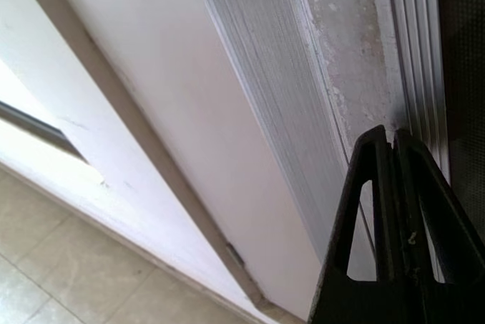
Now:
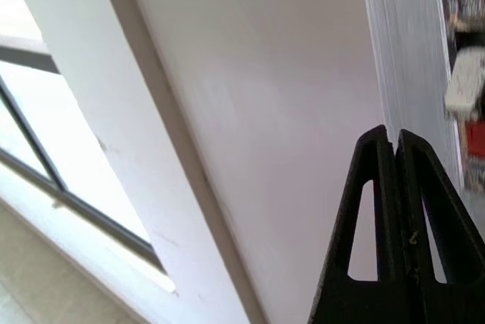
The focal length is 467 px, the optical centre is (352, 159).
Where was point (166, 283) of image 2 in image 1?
[94, 174]
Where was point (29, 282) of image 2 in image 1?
out of view
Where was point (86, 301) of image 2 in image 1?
[25, 204]
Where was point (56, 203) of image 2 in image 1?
out of view
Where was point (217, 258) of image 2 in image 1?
[128, 137]
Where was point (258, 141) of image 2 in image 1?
out of view
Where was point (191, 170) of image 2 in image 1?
[67, 28]
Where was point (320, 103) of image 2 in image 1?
out of view
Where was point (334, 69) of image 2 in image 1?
out of view
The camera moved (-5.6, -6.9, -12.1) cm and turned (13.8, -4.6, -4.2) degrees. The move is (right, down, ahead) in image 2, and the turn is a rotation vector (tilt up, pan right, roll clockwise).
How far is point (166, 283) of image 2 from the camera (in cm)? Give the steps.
Same point in image 1: (94, 174)
Lens distortion: small
Corrected for the turn = (94, 174) rotated by (-13.8, 4.6, 4.2) degrees = (129, 269)
Parallax in x = 129 - 166 = -37 px
Pixels from centre = 129 - 352 = -223 px
Depth = (focal length * move right - pixels from centre * move ahead) / parallax = (467 * (-5.6) - (-223) * (-12.1)) / (-37) = (-2615.2 - 2698.3) / (-37) = -5313.5 / (-37) = 143.6 cm
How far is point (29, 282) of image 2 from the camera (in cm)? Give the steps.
Same point in image 1: out of view, so can't triangulate
Depth by eye ~ 242.3 cm
